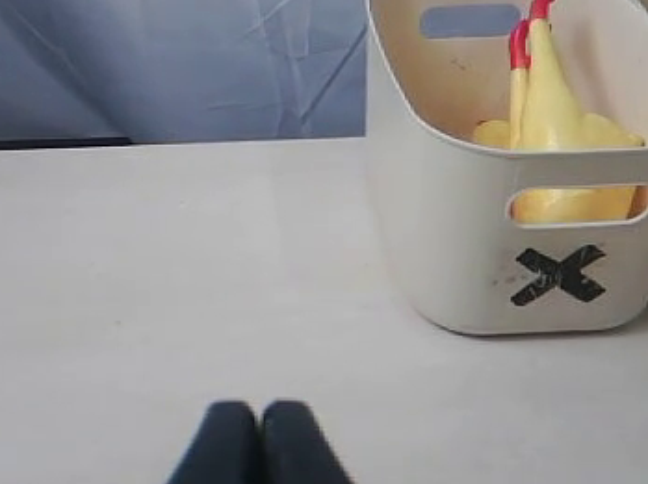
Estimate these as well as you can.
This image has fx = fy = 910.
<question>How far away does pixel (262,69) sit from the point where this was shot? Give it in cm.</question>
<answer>88.2 cm</answer>
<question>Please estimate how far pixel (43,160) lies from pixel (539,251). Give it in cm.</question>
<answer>39.6 cm</answer>
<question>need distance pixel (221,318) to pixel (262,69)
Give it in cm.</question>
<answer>37.3 cm</answer>
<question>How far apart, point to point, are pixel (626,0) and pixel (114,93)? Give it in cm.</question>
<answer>51.7 cm</answer>
